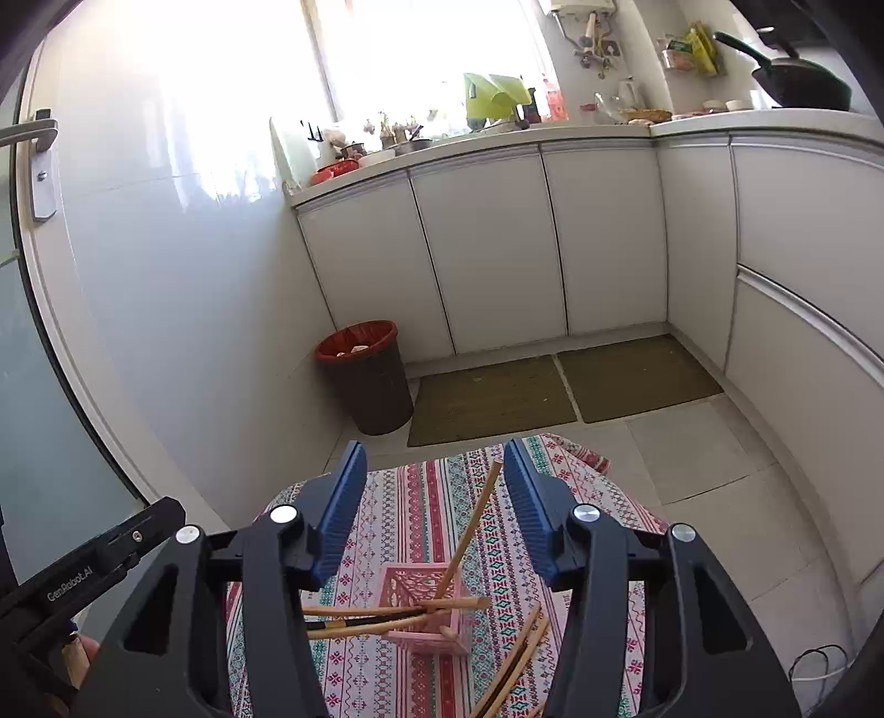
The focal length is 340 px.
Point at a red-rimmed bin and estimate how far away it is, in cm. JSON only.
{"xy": [369, 382], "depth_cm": 96.5}
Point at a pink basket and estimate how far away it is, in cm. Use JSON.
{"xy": [406, 584], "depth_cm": 28.1}
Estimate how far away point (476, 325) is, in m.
1.142
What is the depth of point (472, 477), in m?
0.467
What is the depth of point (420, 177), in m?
0.908
